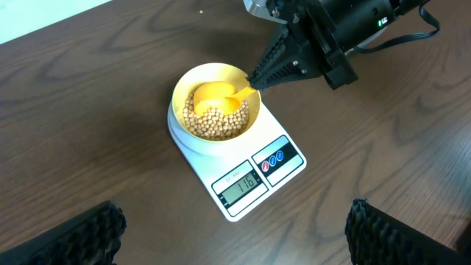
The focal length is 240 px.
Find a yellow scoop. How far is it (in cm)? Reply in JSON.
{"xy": [216, 94], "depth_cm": 31.6}
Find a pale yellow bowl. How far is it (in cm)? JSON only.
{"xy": [210, 72], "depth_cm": 34.4}
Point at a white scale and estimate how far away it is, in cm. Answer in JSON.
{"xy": [243, 176], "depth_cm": 35.1}
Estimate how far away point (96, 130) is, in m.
0.372
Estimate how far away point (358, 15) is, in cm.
20.6
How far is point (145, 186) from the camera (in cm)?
34.8
